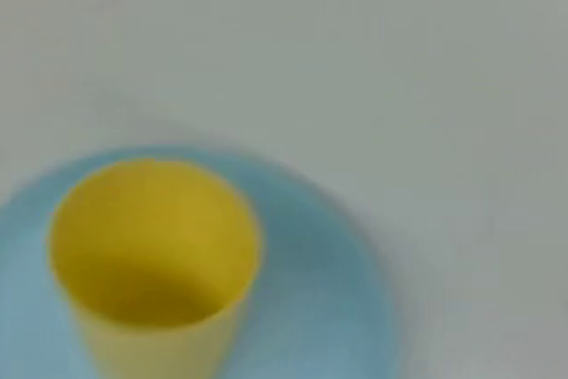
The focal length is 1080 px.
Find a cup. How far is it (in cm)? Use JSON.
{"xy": [153, 237], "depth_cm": 43.9}
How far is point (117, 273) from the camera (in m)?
0.45
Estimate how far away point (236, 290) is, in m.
0.43
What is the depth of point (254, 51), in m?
0.54
